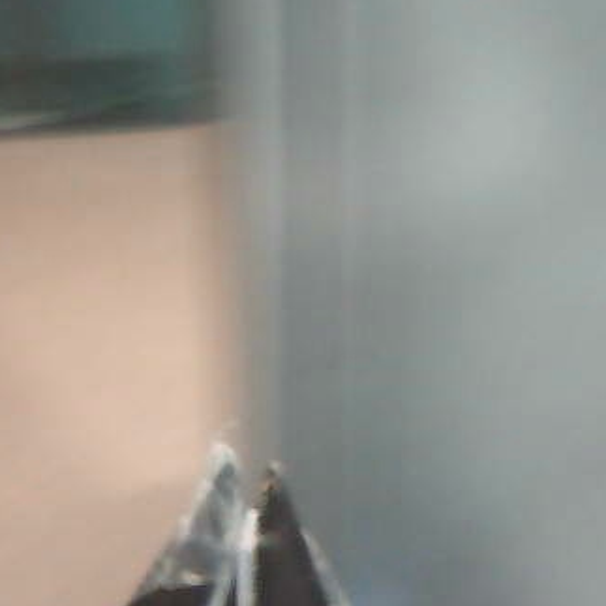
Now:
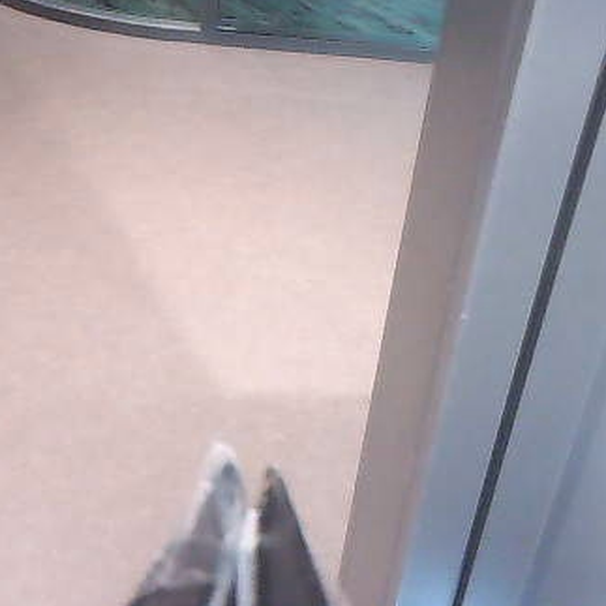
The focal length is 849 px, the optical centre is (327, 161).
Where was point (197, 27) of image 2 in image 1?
[22, 124]
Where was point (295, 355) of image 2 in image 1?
[172, 441]
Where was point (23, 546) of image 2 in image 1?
out of view
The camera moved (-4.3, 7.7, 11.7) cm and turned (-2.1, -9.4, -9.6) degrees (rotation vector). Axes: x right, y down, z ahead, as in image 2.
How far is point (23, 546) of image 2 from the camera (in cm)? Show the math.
Same point in image 1: out of view, so can't triangulate
Depth ≈ 105.2 cm
